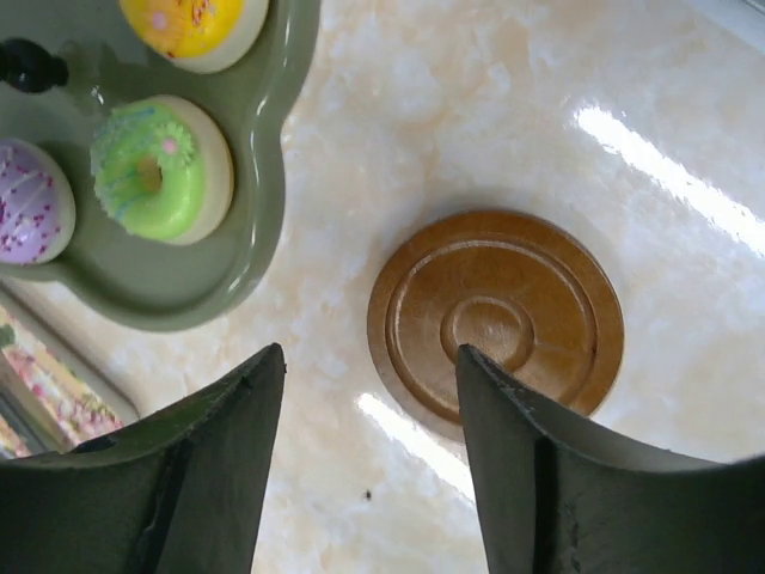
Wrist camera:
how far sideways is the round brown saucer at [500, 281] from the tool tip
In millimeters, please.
54 millimeters to the right
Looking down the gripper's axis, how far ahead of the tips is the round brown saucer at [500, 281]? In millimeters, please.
approx. 51 millimeters
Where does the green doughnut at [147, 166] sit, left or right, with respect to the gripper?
left
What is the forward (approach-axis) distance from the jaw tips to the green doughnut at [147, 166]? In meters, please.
approx. 0.101 meters
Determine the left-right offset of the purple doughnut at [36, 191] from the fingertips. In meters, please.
0.177 meters to the left
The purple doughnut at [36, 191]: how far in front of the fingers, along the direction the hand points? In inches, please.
approx. 4.6 inches
